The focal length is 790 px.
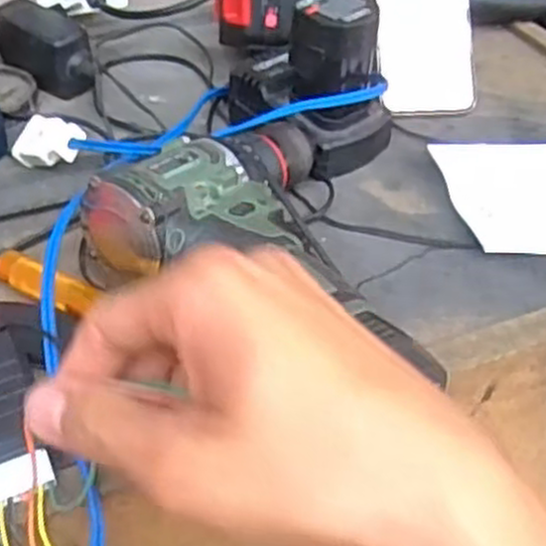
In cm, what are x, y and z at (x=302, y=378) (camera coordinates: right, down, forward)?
(0.8, 2.8, 21.1)

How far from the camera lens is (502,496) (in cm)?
21.5

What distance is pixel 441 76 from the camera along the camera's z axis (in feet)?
1.84

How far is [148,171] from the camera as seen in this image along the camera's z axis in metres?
0.39

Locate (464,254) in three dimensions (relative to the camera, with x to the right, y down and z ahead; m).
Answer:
(0.109, -0.010, 0.447)

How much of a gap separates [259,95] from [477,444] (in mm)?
342

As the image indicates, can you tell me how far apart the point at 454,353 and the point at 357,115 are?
7.34 inches

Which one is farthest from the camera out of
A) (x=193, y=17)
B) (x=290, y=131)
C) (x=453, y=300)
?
(x=193, y=17)

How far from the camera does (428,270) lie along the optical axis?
43.7 centimetres

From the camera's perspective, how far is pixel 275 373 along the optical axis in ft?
0.70

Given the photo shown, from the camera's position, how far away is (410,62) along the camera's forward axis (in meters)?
0.56

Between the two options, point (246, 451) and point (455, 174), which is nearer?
point (246, 451)

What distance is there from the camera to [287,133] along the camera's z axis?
0.46 meters

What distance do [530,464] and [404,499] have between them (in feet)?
1.04

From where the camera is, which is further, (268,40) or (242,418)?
(268,40)

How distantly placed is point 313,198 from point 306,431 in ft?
0.93

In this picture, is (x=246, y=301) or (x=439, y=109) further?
(x=439, y=109)

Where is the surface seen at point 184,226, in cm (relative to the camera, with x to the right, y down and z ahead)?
(-4.3, -2.2, 38.0)

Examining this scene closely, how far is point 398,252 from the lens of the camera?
450 mm

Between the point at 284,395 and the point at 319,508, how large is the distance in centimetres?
3.0

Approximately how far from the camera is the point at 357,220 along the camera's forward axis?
46.7 centimetres

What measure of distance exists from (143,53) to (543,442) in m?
0.41

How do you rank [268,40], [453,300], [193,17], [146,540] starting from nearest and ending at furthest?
[146,540] < [453,300] < [268,40] < [193,17]
